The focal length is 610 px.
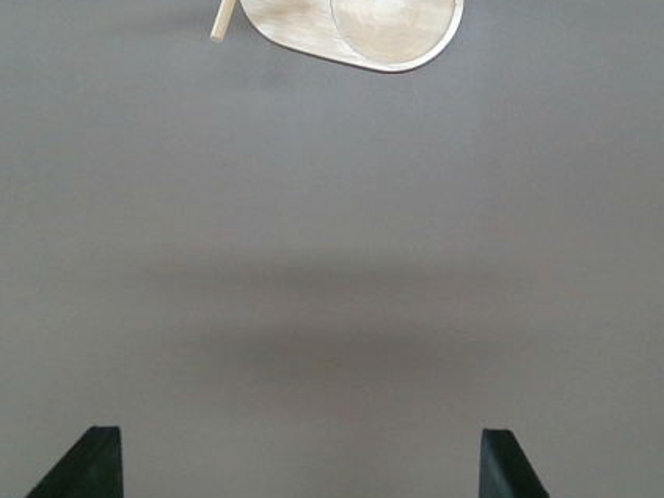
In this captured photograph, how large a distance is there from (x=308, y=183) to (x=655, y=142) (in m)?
0.348

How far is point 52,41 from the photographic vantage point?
1.926 feet

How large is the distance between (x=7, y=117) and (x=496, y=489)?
0.620 metres

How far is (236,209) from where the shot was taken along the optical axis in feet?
2.024

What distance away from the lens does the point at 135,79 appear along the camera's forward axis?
1.945 feet

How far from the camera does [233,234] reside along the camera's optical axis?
622 millimetres

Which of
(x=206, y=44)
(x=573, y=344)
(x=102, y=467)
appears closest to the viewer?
(x=102, y=467)

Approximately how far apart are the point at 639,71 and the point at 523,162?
0.142 m

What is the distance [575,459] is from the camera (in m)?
0.663

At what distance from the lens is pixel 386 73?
0.585 meters

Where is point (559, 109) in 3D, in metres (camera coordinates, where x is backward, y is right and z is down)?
(-0.588, 0.225, -0.138)

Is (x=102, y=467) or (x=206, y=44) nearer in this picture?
(x=102, y=467)

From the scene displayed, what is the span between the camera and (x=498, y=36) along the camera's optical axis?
575 millimetres

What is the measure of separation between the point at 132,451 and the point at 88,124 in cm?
35.1

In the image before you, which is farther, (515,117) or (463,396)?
(463,396)

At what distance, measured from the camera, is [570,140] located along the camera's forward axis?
594mm

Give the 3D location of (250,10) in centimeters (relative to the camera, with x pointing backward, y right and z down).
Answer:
(-57.2, -7.9, -23.0)

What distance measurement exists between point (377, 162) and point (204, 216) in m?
0.183

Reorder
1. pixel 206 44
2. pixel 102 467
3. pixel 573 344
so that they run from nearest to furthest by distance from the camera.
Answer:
pixel 102 467 → pixel 206 44 → pixel 573 344

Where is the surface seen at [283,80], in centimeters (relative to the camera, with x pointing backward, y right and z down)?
(-59.0, -4.8, -16.5)

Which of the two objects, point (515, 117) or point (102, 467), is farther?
point (515, 117)

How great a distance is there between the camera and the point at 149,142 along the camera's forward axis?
23.83 inches

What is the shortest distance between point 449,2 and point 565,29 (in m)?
0.118
